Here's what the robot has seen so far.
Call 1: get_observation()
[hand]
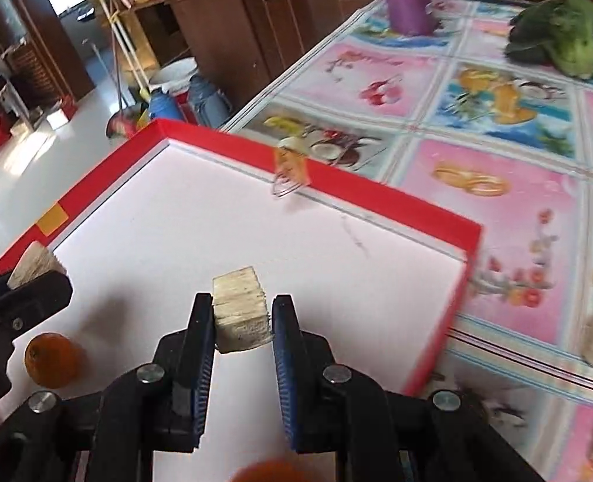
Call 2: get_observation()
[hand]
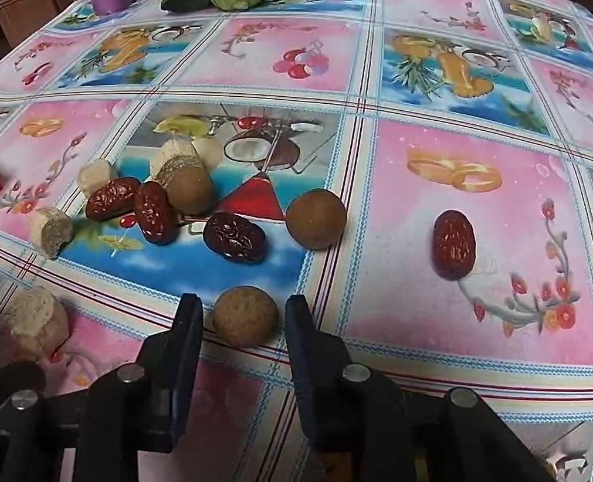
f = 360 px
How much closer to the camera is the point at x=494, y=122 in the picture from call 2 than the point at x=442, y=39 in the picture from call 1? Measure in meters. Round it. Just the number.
0.16
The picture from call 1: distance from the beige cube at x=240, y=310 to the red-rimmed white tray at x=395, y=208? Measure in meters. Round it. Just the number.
0.11
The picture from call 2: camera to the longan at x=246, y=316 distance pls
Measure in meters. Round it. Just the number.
0.12
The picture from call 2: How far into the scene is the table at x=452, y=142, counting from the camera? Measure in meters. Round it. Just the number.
0.18
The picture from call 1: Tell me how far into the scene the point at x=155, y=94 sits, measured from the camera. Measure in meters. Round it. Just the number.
1.43
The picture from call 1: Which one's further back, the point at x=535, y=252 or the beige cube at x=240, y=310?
point at x=535, y=252
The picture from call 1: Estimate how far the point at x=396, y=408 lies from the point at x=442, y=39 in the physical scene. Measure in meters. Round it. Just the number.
0.42
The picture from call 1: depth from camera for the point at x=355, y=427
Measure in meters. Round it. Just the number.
0.07
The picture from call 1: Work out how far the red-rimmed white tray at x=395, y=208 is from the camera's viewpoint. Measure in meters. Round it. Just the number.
0.19
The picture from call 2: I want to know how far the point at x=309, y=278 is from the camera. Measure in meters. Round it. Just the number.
0.14
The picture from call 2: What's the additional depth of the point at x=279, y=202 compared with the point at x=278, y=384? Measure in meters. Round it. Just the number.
0.05
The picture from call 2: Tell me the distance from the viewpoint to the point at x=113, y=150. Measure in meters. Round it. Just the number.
0.19
